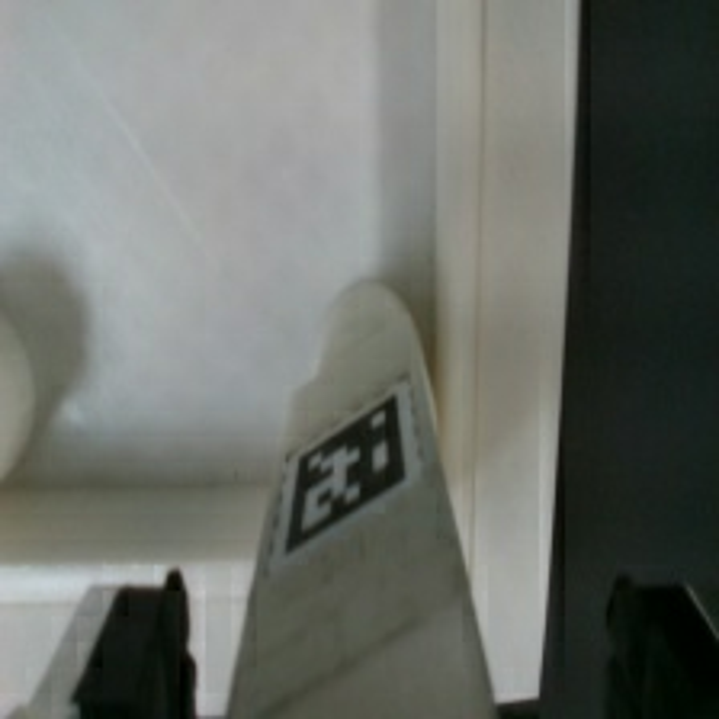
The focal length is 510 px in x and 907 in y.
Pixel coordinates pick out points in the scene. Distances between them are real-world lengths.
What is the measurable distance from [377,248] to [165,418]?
0.07m

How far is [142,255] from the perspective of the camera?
0.465 ft

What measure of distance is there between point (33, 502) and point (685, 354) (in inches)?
7.65

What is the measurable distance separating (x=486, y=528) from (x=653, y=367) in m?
0.06

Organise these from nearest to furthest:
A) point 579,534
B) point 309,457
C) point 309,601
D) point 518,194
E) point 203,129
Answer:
point 309,601 < point 309,457 < point 518,194 < point 203,129 < point 579,534

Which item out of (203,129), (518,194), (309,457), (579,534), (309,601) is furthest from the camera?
(579,534)

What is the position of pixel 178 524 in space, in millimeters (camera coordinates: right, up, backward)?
(-52, -27, -141)

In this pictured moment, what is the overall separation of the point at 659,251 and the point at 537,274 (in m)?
0.05

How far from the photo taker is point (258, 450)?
152 millimetres

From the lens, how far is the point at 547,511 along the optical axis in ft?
0.43

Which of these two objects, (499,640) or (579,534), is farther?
(579,534)

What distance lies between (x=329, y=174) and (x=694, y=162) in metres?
0.10

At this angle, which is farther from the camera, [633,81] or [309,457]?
[633,81]

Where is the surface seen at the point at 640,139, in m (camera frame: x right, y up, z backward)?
(0.077, 0.033, -0.141)

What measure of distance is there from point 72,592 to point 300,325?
70 millimetres

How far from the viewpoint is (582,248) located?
14.6cm

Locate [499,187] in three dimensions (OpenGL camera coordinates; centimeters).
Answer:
(3.1, 2.1, -11.6)

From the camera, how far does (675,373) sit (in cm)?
15.4

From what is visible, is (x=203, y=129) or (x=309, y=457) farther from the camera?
(x=203, y=129)

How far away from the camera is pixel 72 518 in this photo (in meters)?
0.14

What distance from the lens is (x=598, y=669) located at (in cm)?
17.2

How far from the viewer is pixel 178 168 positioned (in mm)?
138

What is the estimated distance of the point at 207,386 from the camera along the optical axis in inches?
5.85
